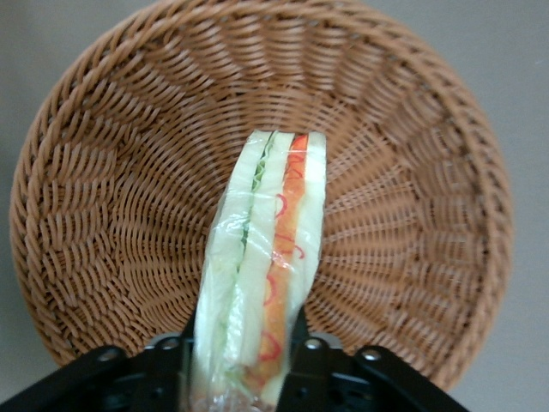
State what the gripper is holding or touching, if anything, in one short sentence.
The gripper is holding a plastic-wrapped sandwich.
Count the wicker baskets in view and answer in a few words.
One basket
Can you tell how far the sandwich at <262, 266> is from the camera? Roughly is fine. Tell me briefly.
The sandwich at <262, 266> has a depth from the camera of 138 mm.
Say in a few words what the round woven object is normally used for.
Holding or carrying items
